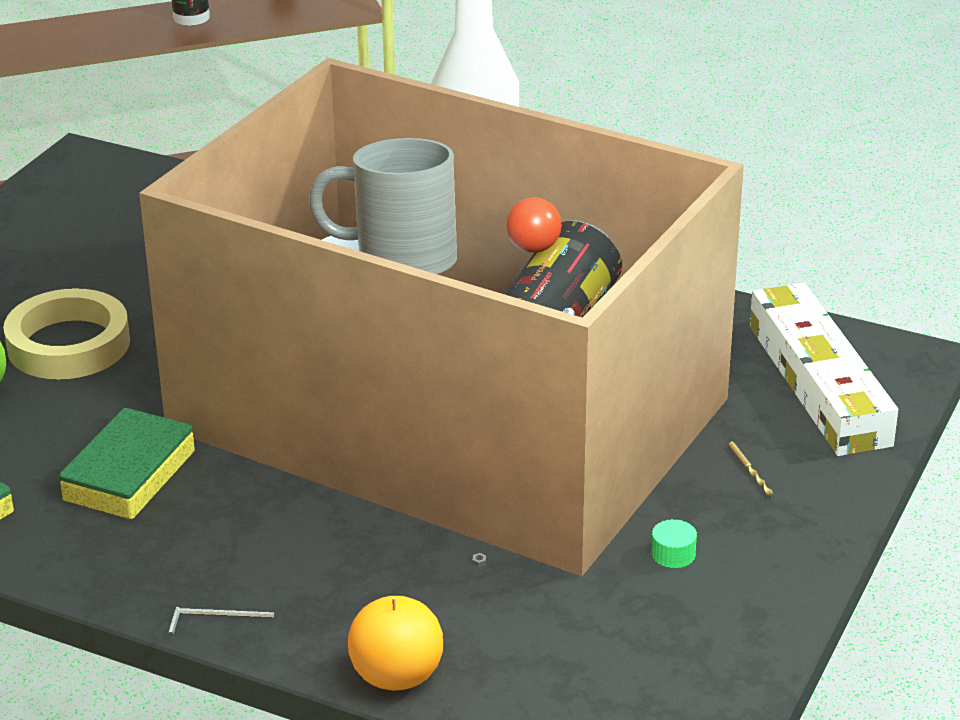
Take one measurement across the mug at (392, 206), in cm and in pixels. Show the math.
Real size ≈ 11.3 cm
Edge pixels: (310, 206), (454, 206)
Size in pixels = 454 − 310 = 144 px
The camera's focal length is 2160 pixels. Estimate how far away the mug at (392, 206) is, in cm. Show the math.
Depth = focal length × real size / size in pixels = 2160 × 11.3 / 144 = 169.5 cm
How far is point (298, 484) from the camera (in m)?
1.688
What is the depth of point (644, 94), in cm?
359.9
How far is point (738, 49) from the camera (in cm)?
373.6
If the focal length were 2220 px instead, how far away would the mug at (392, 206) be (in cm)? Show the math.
Depth = focal length × real size / size in pixels = 2220 × 11.3 / 144 = 174.2 cm
